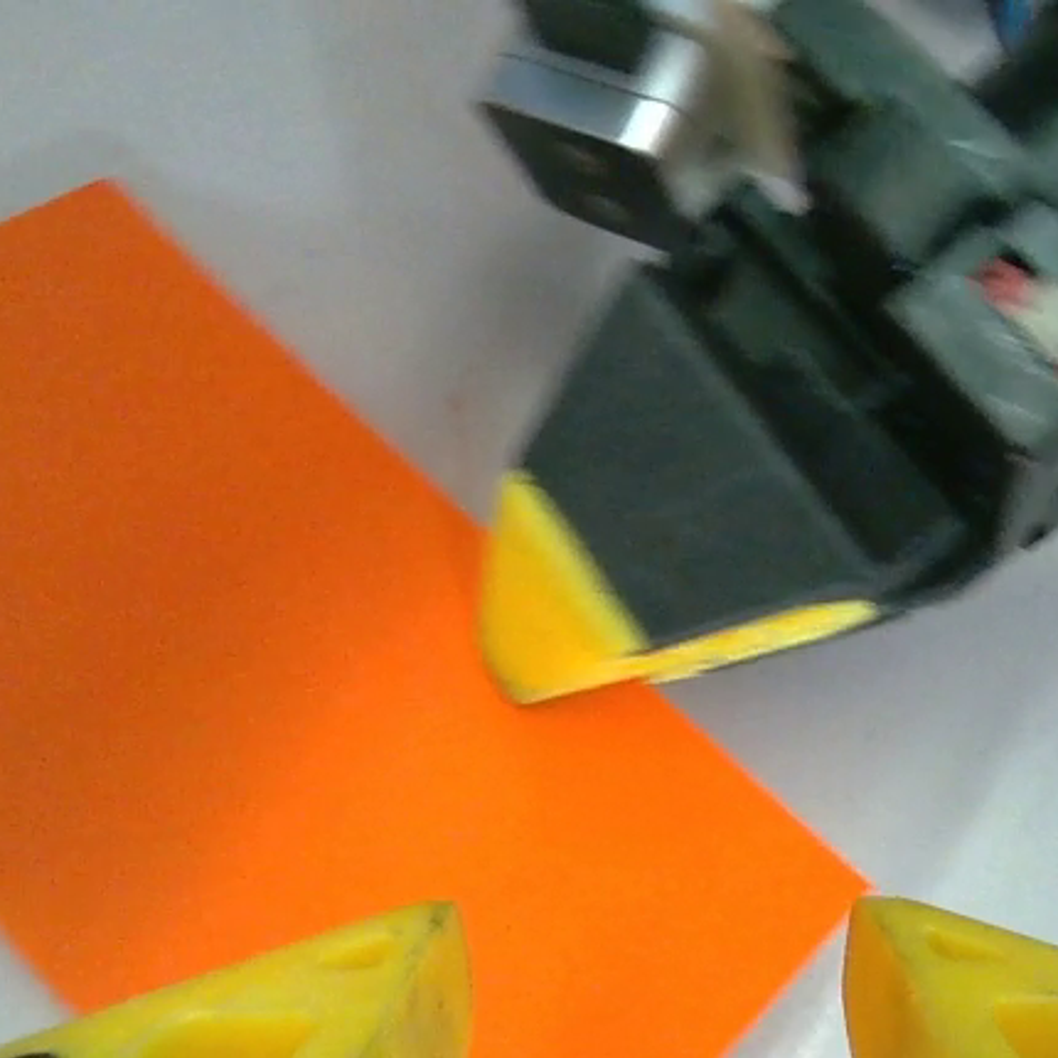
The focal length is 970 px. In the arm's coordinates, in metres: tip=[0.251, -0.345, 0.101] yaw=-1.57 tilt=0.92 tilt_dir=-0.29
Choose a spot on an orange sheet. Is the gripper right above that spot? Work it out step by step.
Orange sheet: at (178, 702)
Where the gripper would land: (487, 980)
Offset right in the image: about -0.056 m
Offset up in the image: about 0.044 m
Image right, in the arm's axes = (cos(yaw), sin(yaw)) = (cos(-1.57), sin(-1.57)) = (0.001, -1.000)
Image up, in the arm's axes = (-sin(yaw), cos(yaw)) = (1.000, 0.001)
Move = offset right * image right + offset up * image up = -0.056 * (0.001, -1.000) + 0.044 * (1.000, 0.001) = (0.044, 0.056) m
Goal = tip + move = (0.251, -0.345) + (0.044, 0.056) = (0.295, -0.289) m
Length of the move = sqrt(0.044^2 + 0.056^2) = 0.071 m
Lined up (within 0.02 m)? 0.071 >= 0.02, so no
